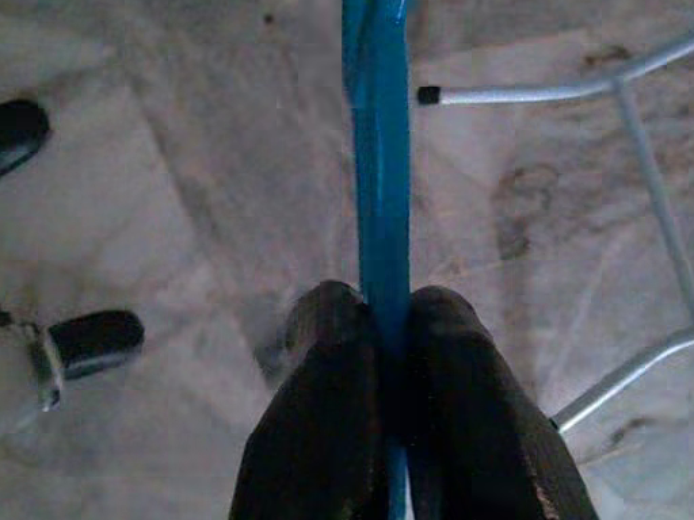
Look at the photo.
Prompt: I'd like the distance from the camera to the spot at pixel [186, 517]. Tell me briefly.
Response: That's 65.6 cm.

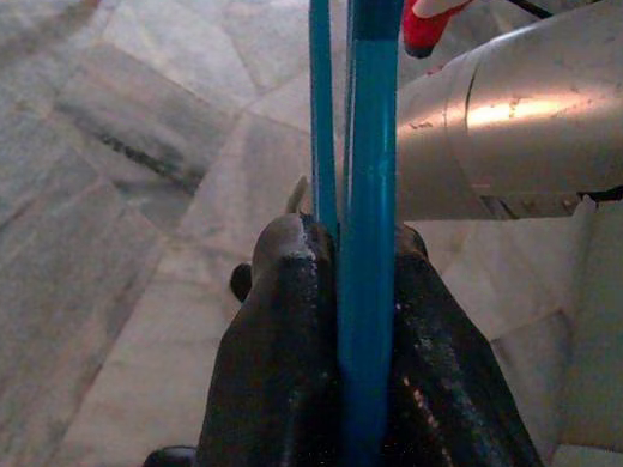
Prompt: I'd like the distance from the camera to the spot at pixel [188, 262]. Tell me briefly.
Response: That's 71.6 cm.

